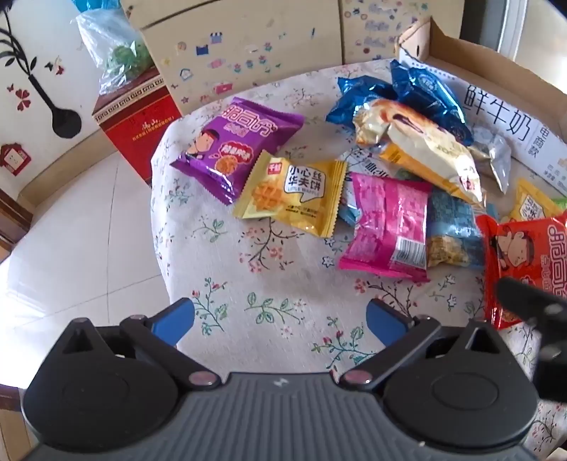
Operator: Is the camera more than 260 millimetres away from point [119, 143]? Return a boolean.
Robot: true
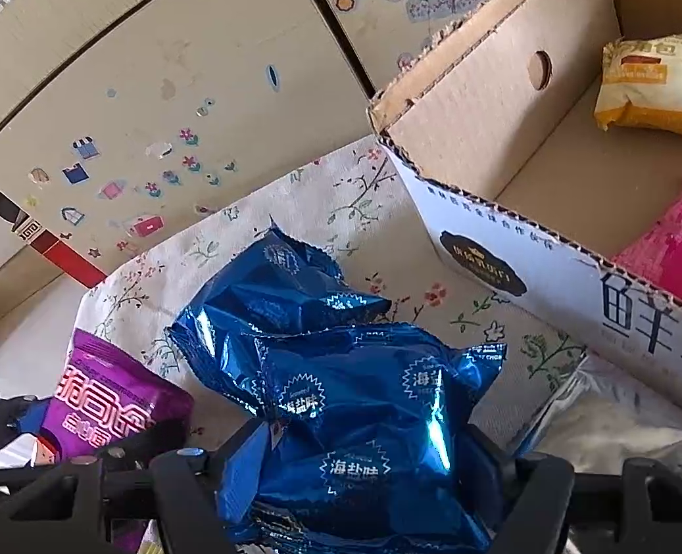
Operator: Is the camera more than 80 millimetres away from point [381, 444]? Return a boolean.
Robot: true
